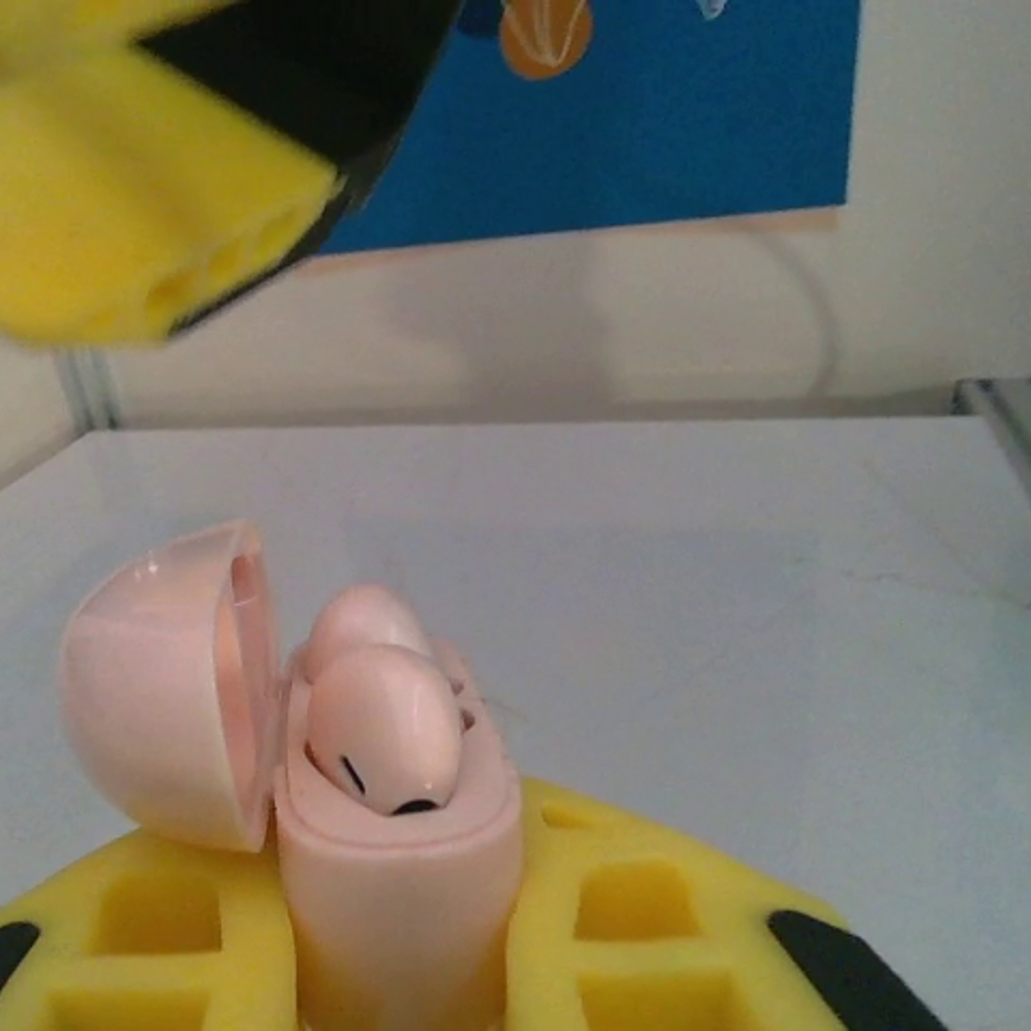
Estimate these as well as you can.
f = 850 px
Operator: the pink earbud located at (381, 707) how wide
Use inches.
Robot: 0.5
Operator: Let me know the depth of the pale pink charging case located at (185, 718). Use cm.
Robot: 6.2
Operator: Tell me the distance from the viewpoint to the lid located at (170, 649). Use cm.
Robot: 6.4
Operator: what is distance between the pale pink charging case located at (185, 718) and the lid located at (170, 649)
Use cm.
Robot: 0.5
